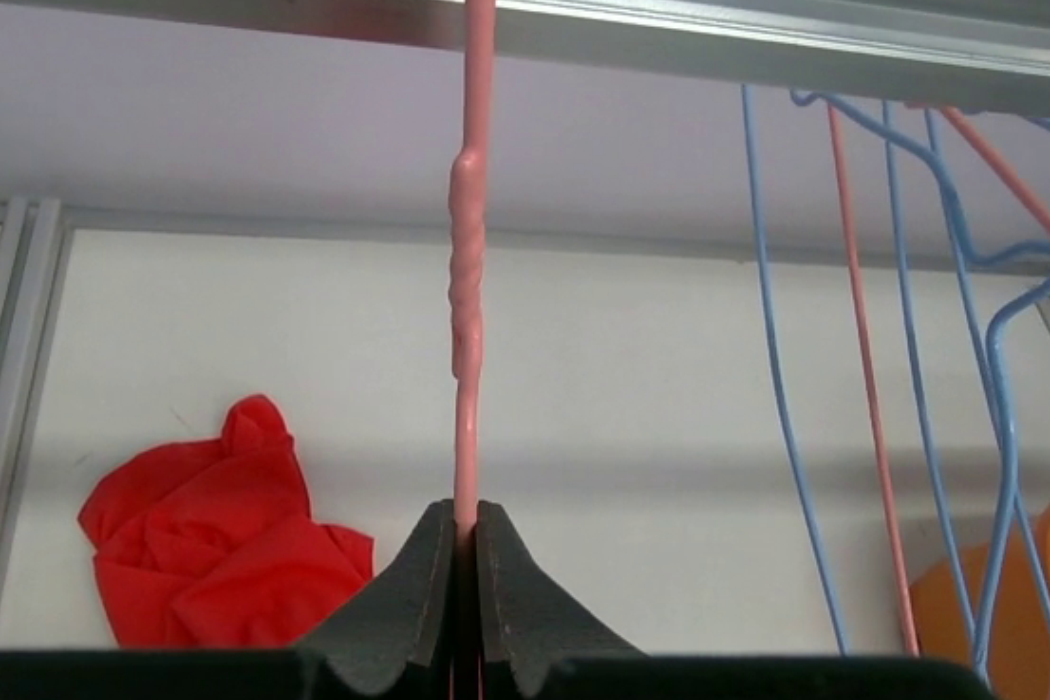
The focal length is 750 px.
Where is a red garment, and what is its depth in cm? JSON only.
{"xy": [215, 558], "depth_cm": 50.6}
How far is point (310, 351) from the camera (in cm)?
62.3
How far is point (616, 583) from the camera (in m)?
0.590
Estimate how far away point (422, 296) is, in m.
0.665
